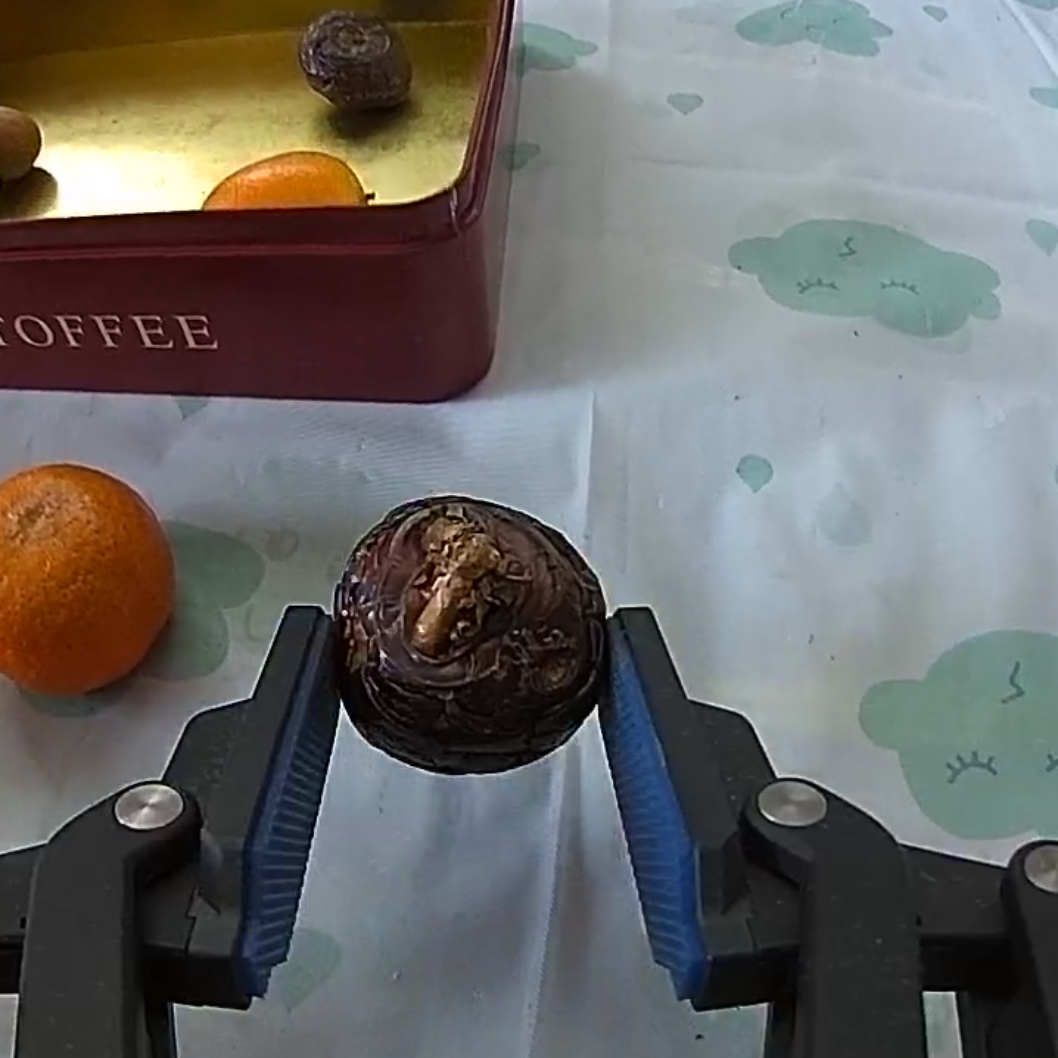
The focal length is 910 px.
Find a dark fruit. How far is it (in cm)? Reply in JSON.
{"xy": [467, 609], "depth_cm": 10.8}
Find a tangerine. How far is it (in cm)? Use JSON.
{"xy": [288, 176], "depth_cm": 19.9}
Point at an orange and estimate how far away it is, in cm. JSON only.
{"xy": [58, 569], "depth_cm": 13.8}
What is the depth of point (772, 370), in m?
0.195
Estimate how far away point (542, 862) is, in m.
0.131
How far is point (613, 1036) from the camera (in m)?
0.111
